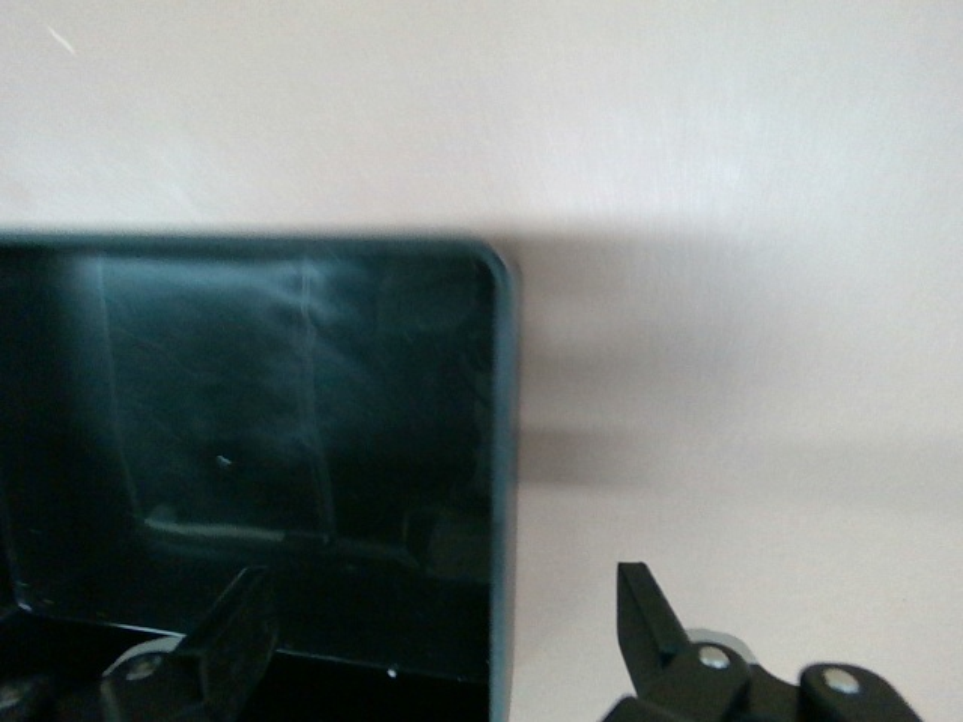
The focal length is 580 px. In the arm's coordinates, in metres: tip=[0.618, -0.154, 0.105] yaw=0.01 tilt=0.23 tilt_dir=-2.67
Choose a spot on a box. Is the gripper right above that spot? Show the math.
Box: at (258, 453)
Going straight down, the gripper lands at: (508, 442)
Gap right in the picture: about -0.129 m
Gap up in the picture: about -0.015 m
Picture right, in the arm's axes = (cos(yaw), sin(yaw)) = (cos(0.01), sin(0.01)) = (1.000, 0.010)
Picture up, in the arm's axes = (-sin(yaw), cos(yaw)) = (-0.010, 1.000)
Move = gap right * picture right + gap up * picture up = -0.129 * (1.000, 0.010) + (-0.015) * (-0.010, 1.000) = (-0.129, -0.016) m
Goal = tip + move = (0.618, -0.154) + (-0.129, -0.016) = (0.489, -0.170) m
Distance to move = sqrt((-0.129)^2 + (-0.016)^2) = 0.130 m
Lined up (within 0.02 m)? 0.130 >= 0.02, so no
